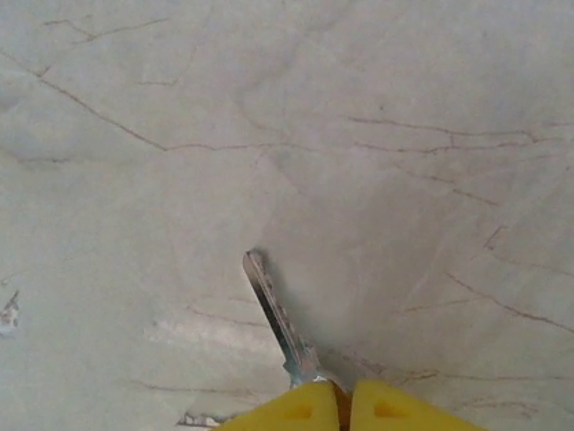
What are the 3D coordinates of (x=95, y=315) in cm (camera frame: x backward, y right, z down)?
(-11.6, -4.0, 2.1)

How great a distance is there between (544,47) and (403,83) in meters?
0.023

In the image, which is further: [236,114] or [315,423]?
[236,114]

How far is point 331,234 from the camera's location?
0.320 feet

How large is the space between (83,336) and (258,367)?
39 millimetres

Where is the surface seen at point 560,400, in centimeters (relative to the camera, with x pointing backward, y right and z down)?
(-8.9, 4.7, 3.2)

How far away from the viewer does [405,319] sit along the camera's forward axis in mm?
96

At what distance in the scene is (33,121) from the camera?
0.371ft

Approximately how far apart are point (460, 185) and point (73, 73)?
0.252 feet

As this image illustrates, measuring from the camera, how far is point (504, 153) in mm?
86

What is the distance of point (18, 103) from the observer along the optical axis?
0.113 m

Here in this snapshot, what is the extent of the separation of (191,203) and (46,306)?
42 mm

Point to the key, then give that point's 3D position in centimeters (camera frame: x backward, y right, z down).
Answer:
[275, 315], at (-10.3, -0.2, 1.9)

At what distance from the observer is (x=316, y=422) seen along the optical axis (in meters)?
0.076

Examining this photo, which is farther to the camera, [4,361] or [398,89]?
[4,361]

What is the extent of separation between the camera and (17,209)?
0.118 metres

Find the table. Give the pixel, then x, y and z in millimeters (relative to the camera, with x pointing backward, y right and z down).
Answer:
(521, 84), at (-83, 38, -21)

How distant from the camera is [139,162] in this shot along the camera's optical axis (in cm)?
10.7
